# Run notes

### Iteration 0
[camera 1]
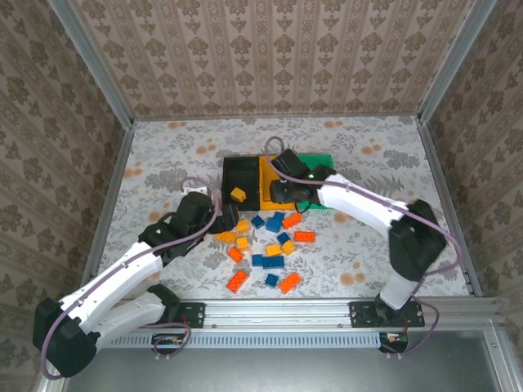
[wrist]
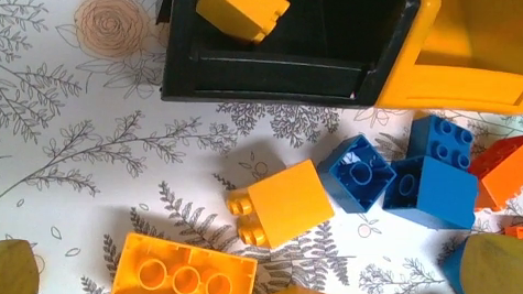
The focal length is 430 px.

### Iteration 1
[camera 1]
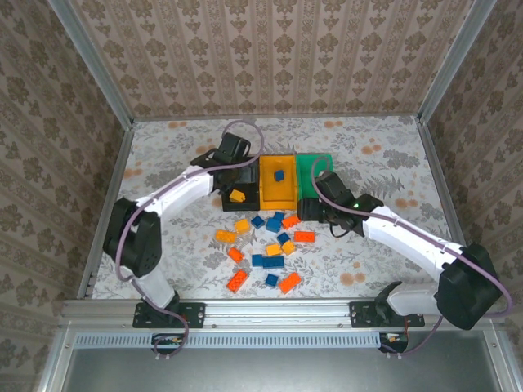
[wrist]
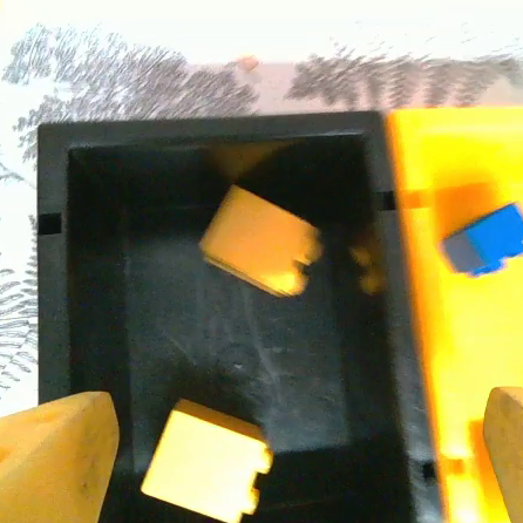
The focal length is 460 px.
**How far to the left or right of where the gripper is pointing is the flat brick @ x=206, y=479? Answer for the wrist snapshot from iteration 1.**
0.03 meters left or so.

